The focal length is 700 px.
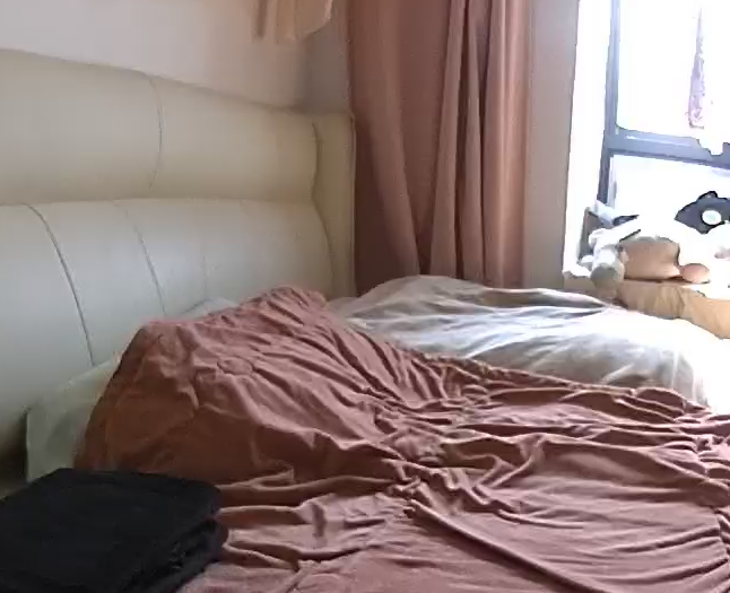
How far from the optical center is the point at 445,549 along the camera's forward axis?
685mm

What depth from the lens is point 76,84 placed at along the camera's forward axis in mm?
1129

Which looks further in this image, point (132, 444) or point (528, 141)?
point (528, 141)

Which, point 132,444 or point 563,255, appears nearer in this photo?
point 132,444

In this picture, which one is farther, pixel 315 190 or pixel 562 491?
pixel 315 190

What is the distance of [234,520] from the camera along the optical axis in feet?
2.44

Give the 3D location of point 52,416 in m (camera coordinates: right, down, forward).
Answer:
(-0.442, 0.137, 0.902)

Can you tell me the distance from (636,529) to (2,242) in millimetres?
957

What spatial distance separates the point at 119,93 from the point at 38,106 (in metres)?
0.21

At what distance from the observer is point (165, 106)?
1.35 meters

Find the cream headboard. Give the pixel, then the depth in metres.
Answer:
[41,194], 1.054 metres

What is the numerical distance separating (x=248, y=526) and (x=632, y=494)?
19.12 inches

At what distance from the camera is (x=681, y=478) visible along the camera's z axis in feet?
2.73

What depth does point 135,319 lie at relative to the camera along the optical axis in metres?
1.17

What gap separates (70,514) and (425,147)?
1588 mm

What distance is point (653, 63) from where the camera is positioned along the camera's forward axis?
2.45 m

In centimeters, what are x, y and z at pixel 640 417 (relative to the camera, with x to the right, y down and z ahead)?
(47.4, 19.8, 112.5)

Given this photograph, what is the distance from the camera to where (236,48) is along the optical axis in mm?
1695
